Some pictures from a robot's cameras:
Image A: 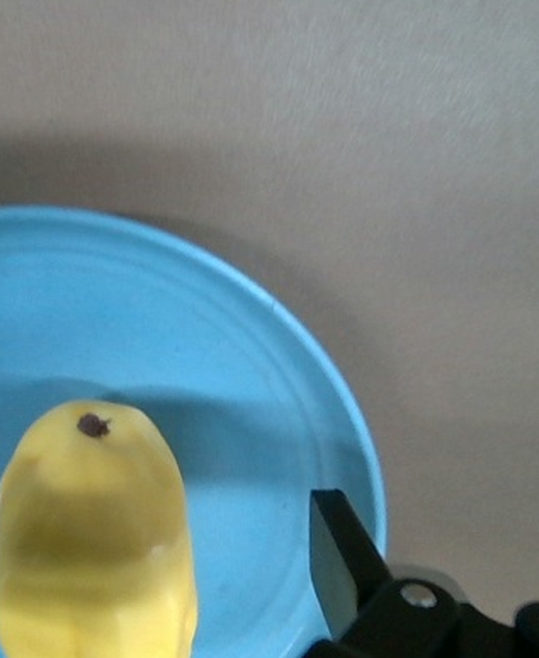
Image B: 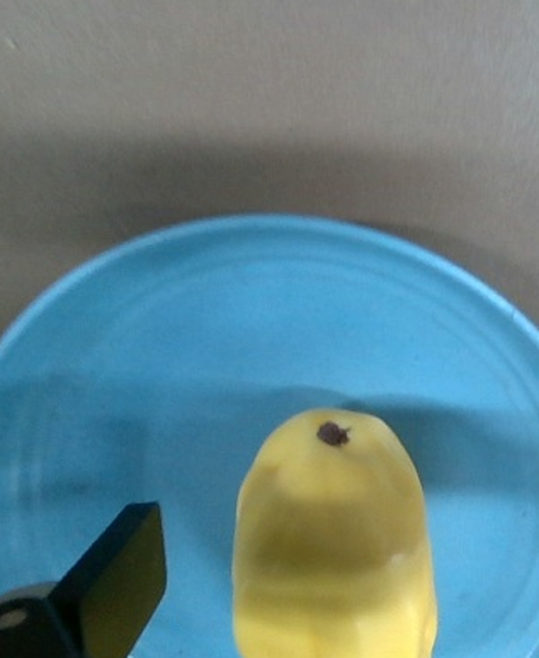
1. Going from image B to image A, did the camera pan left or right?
right
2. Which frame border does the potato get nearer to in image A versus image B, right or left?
left
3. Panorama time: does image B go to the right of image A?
no
